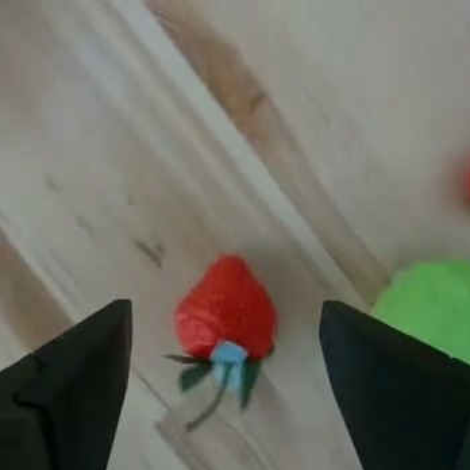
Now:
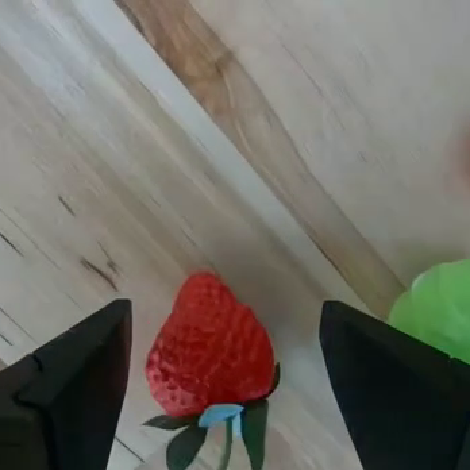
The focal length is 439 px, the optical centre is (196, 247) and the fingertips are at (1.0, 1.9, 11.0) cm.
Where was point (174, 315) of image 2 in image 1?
[203, 281]
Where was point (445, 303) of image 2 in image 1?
[420, 295]
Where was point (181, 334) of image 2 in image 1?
[207, 294]
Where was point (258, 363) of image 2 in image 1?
[262, 323]
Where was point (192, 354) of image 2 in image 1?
[213, 307]
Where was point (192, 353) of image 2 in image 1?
[213, 307]
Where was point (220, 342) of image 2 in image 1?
[236, 303]
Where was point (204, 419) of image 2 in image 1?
[214, 355]
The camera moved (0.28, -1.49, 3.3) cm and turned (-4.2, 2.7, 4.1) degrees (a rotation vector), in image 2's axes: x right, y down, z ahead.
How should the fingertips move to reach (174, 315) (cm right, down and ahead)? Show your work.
Match in image 1: (203, 281)
Lens distortion: small
Corrected for the turn = (203, 281) rotated by (4.2, -2.7, -4.1) degrees = (184, 249)
Shift in y = 249 - 315 = -66 px
Pixels from centre = 249 - 247 = 2 px
Depth = (focal length · move down - pixels from centre · move ahead) / shift = (439 · (-1.49) - 2 · 3.3) / (-66) = (-654.11 - 6.6) / (-66) = -660.71 / (-66) = 10.0 cm
Right of the camera = (x - centre x) · depth / focal length = (174 - 196) · 10.0 / 439 = -0.5 cm
Down from the camera = (y - centre y) · depth / focal length = (315 - 247) · 10.0 / 439 = 1.5 cm
Offset = (right, down, depth) - fingertips = (-0.5, 1.5, 10.0) - (1.0, 1.9, 11.0) = (-1.5, -0.4, -1.0) cm
Between the fingers? yes
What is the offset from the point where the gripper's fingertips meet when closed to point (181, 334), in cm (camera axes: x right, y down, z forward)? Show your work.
Match in image 1: (207, 294)
Lens distortion: small
Corrected for the turn = (207, 294) rotated by (4.2, -2.7, -4.1) degrees = (188, 261)
Shift in y = 261 - 334 = -73 px
Pixels from centre = 261 - 247 = 14 px
Depth = (focal length · move down - pixels from centre · move ahead) / shift = (439 · (-1.49) - 14 · 3.3) / (-73) = (-654.11 - 46.2) / (-73) = -700.31 / (-73) = 9.6 cm
Right of the camera = (x - centre x) · depth / focal length = (181 - 196) · 9.6 / 439 = -0.3 cm
Down from the camera = (y - centre y) · depth / focal length = (334 - 247) · 9.6 / 439 = 1.9 cm
Offset = (right, down, depth) - fingertips = (-0.3, 1.9, 9.6) - (1.0, 1.9, 11.0) = (-1.3, 0.0, -1.4) cm
Between the fingers? yes
